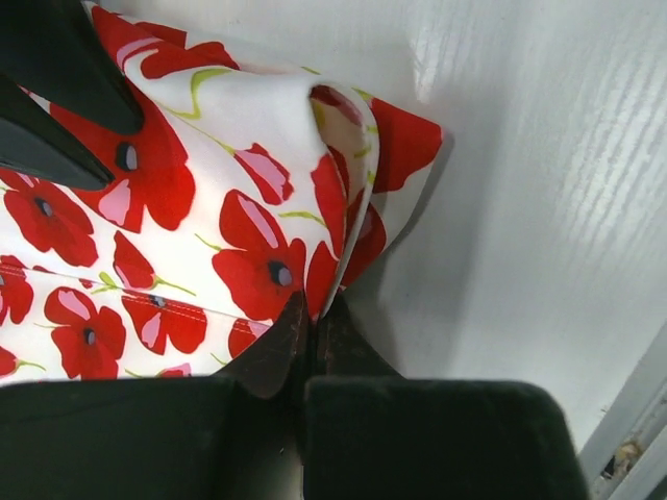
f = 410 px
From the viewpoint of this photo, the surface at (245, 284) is 158 millimetres away.
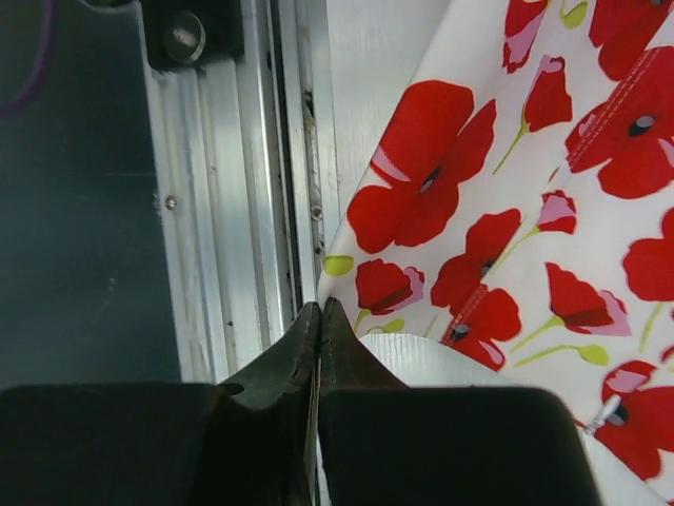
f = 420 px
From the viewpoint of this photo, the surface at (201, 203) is 275 millimetres away.
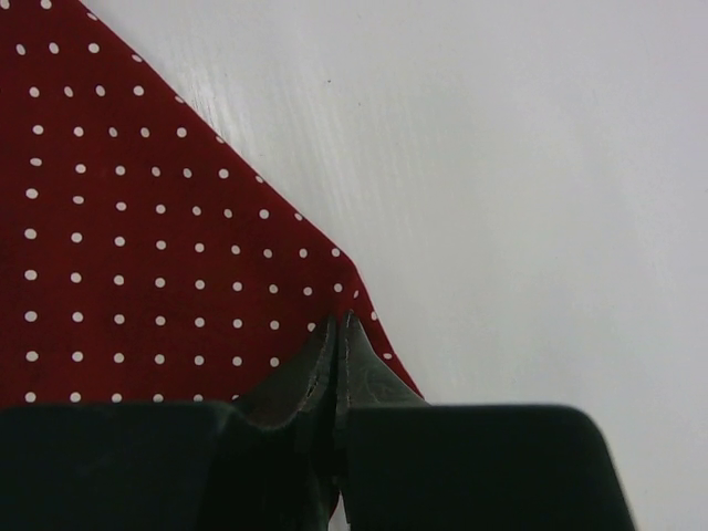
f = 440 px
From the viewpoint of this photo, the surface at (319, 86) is 157 millimetres away.
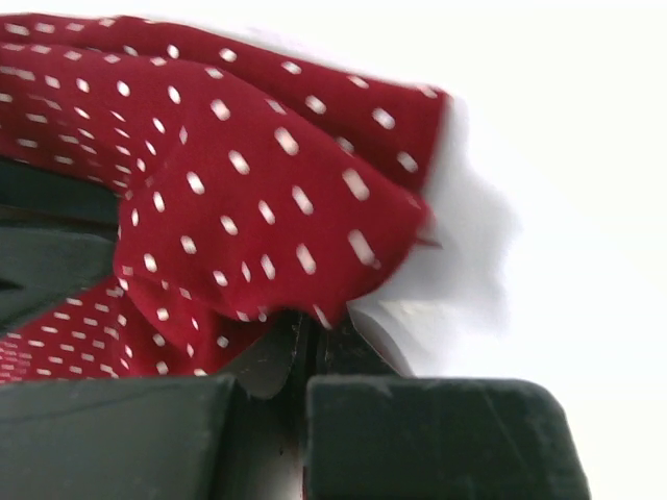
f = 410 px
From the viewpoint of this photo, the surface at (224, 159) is 112 millimetres away.
